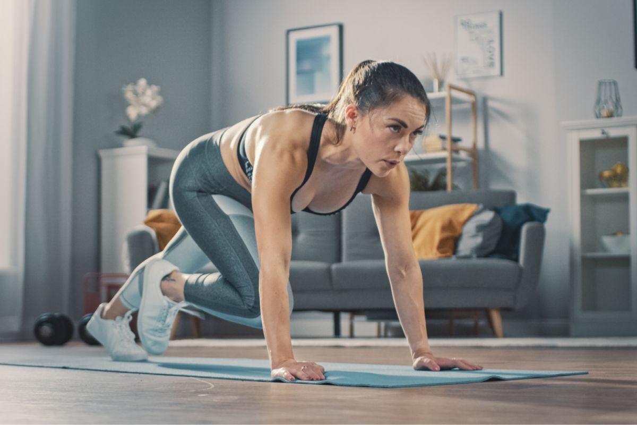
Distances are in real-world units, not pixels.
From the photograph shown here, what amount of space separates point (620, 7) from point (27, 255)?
391 cm

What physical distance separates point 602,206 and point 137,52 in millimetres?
3368

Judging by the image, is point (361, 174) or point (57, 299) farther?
point (57, 299)

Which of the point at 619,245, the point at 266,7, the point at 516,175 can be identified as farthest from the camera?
the point at 266,7

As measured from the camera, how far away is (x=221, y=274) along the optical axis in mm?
2150

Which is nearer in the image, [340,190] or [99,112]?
[340,190]

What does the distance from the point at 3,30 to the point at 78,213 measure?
121 centimetres

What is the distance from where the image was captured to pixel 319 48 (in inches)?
243

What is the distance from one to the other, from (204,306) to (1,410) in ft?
3.05

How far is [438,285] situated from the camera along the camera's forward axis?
163 inches

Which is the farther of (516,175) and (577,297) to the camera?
(516,175)

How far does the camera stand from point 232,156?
2.05 metres

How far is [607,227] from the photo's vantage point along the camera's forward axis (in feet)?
15.1

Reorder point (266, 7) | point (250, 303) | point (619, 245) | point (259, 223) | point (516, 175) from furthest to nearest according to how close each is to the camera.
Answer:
point (266, 7) > point (516, 175) > point (619, 245) > point (250, 303) > point (259, 223)

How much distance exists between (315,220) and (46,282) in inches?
65.7

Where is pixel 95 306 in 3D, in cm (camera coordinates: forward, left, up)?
(490, 132, -56)

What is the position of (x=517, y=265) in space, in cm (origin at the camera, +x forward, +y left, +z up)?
(421, -102, -27)

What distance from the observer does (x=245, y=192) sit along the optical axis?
212cm

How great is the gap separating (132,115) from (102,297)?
4.08 ft

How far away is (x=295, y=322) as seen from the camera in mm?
5840

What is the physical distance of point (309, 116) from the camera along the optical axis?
186cm

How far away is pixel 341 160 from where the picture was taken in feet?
5.98

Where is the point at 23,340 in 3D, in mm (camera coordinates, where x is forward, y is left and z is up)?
(4754, 1703, -739)
